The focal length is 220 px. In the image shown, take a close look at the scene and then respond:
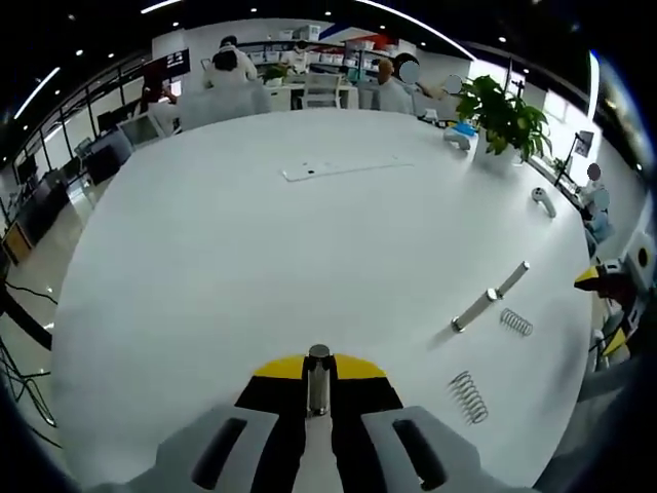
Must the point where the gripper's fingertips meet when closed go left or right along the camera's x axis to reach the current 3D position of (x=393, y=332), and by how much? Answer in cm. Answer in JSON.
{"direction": "right", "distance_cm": 5.9}

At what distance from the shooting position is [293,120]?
0.632 metres

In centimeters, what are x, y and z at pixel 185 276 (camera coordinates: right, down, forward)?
(-14.7, 2.2, 20.0)

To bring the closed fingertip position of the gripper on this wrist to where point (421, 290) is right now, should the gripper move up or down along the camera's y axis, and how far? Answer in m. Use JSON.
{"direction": "up", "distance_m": 0.024}

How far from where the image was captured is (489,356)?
0.153 metres

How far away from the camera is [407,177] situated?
0.381 metres

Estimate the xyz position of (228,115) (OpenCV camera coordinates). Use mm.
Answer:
(-427, -640, 770)

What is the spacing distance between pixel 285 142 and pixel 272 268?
380mm

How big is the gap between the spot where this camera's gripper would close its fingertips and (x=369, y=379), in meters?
0.041

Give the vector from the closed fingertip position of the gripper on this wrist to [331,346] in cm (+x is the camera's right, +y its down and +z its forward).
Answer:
(0.4, 1.4, 5.0)

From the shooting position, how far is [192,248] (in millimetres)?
227

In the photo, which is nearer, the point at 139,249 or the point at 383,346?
the point at 383,346

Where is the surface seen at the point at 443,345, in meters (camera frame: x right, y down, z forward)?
(0.112, 0.082, 0.166)

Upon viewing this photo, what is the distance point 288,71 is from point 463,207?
11.694 ft

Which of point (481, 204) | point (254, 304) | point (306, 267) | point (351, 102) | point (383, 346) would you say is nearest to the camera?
point (383, 346)

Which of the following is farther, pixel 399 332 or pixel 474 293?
pixel 474 293

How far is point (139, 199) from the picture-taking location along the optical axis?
0.301m

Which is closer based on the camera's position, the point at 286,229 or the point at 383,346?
the point at 383,346

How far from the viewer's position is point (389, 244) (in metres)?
0.248

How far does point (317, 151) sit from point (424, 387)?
45.0cm

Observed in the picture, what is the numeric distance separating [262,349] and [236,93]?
3.519ft

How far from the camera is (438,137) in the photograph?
0.709 m

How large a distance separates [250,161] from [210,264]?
263 millimetres

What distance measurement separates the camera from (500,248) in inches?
10.44

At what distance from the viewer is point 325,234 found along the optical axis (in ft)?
0.831

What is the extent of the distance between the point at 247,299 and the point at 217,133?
0.622 metres

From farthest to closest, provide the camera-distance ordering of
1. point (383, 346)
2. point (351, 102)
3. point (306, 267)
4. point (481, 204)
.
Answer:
1. point (351, 102)
2. point (481, 204)
3. point (306, 267)
4. point (383, 346)
